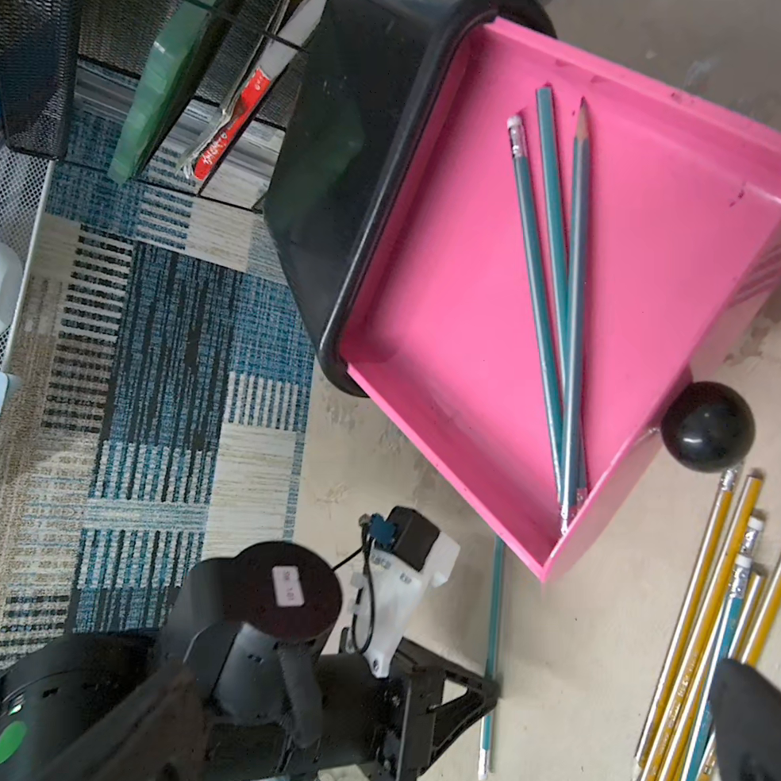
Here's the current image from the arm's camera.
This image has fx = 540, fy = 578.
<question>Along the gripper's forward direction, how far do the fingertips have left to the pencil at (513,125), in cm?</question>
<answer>That'd be 22.2 centimetres.</answer>
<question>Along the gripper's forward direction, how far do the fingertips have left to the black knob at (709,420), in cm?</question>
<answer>That'd be 10.1 centimetres.</answer>
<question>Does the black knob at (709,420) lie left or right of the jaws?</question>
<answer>I'm going with right.</answer>
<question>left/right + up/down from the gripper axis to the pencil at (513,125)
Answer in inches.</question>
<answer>It's 1.0 inches to the right and 3.2 inches up in the gripper's frame.</answer>
